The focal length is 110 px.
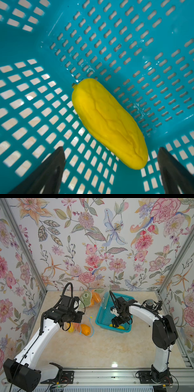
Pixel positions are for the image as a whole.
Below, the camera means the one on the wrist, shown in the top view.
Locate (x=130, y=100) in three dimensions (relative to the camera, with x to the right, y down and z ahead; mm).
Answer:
(44, 4, 137)

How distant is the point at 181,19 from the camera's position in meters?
0.093

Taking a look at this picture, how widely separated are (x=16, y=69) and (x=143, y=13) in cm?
14.0

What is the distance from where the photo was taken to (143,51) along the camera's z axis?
0.370 feet

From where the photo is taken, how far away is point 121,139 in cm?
10.4

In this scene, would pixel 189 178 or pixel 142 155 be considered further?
pixel 142 155

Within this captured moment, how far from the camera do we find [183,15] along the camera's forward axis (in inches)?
3.62

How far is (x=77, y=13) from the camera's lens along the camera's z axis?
11.9 cm

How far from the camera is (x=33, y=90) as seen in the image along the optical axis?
125 millimetres

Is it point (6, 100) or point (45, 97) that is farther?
point (45, 97)

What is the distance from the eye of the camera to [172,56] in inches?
4.17

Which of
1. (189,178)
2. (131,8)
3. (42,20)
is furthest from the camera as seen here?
(42,20)

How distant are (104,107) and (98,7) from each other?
97 mm

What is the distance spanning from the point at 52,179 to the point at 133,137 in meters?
0.075

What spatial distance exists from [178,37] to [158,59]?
0.087 feet

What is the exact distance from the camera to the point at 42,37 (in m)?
0.138

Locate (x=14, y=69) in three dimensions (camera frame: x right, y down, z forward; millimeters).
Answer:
(-82, -26, 123)

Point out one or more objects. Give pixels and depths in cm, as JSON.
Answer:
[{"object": "long yellow mango", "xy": [108, 124], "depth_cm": 10.4}]
